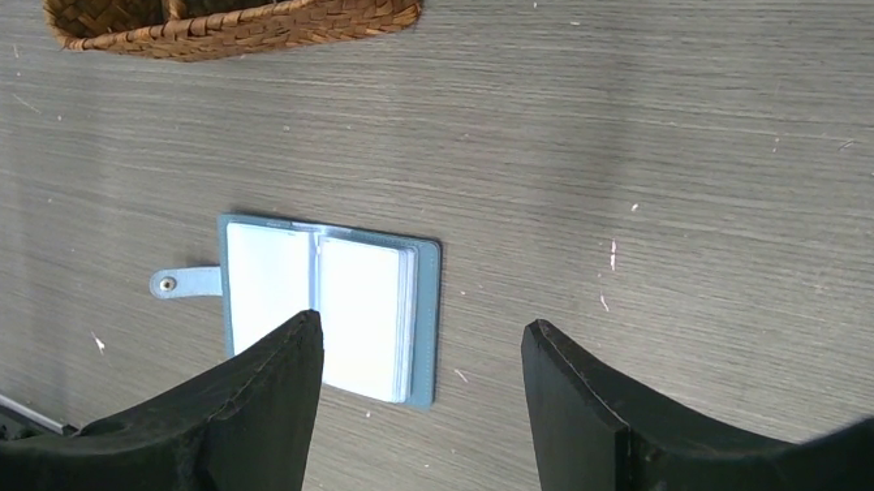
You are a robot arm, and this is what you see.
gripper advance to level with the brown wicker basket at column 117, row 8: 24.5cm
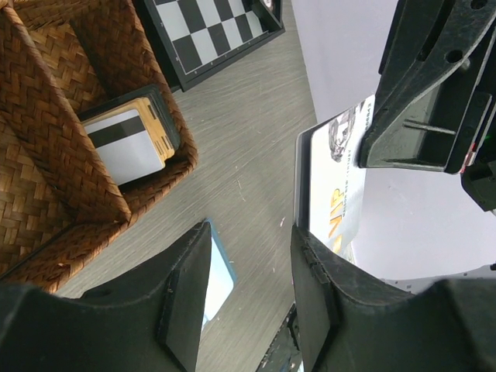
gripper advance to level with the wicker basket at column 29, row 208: 7.1cm
